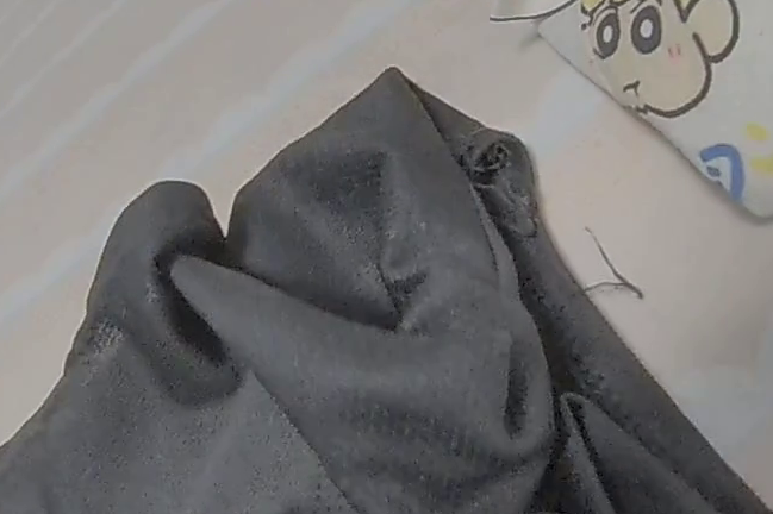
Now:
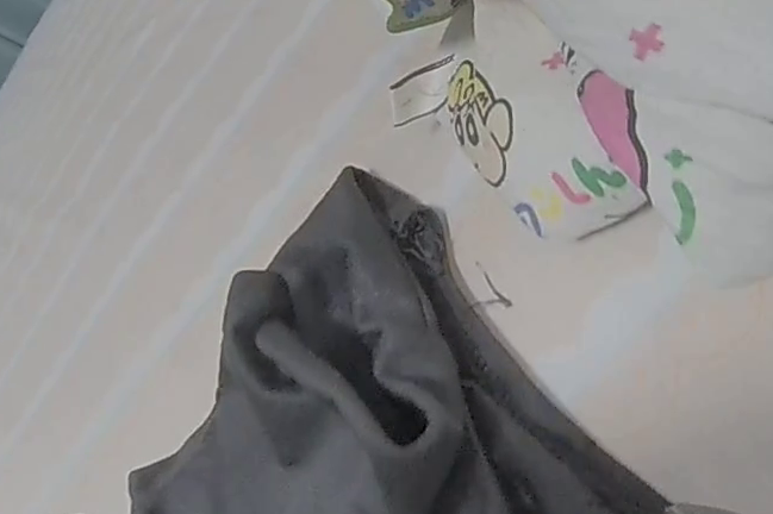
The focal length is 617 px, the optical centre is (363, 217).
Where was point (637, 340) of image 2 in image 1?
out of view
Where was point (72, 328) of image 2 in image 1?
out of view
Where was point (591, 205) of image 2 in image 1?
out of view
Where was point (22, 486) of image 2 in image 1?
out of view
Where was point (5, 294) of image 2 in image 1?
out of view
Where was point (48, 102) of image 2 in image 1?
out of view
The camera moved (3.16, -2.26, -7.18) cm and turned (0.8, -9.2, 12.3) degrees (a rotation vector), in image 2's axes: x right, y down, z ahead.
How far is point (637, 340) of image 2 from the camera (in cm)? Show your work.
Same point in image 1: out of view, so can't triangulate
Depth ≈ 14.6 cm
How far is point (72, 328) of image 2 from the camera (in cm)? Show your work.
Same point in image 1: out of view, so can't triangulate
Depth ≈ 40.2 cm
